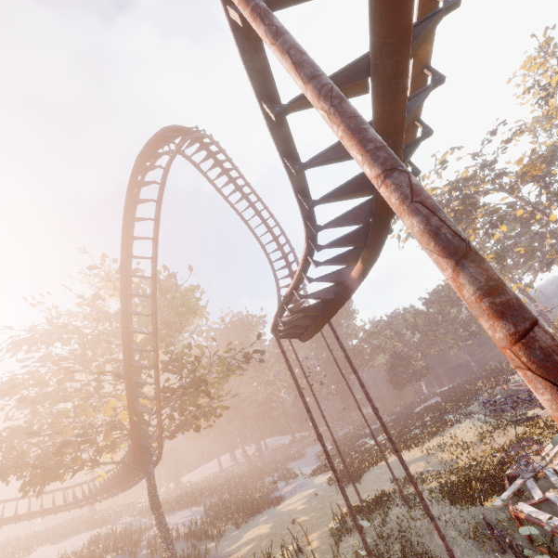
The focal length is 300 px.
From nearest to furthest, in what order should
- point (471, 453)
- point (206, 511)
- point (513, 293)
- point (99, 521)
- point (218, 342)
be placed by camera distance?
point (513, 293)
point (471, 453)
point (206, 511)
point (99, 521)
point (218, 342)

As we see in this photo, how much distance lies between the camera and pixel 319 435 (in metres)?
9.75

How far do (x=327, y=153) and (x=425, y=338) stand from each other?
240ft

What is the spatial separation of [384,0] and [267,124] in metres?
1.71

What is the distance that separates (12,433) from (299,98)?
22347 mm

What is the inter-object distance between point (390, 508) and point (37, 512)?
99.7 feet

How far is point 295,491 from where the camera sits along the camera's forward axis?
2880cm

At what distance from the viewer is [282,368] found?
73662mm

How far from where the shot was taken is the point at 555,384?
977mm

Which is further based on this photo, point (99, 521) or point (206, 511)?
point (99, 521)

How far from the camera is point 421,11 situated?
135 inches

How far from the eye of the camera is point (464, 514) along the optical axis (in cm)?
1242

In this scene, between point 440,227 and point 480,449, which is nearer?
point 440,227

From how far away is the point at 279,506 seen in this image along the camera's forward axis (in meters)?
26.0

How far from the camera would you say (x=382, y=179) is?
142cm

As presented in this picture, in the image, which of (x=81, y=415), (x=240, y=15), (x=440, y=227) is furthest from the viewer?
(x=81, y=415)

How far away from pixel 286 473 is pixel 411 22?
1782 inches

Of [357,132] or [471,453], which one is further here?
[471,453]

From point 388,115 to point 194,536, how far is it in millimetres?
32166

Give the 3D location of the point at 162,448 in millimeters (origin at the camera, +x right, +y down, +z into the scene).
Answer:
(-6781, 9825, 17022)

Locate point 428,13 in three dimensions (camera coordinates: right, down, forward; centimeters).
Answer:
(173, -307, 348)

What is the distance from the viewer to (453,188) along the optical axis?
3449 cm

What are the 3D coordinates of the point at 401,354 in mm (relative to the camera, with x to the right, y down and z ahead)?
(22195, 13678, 54246)
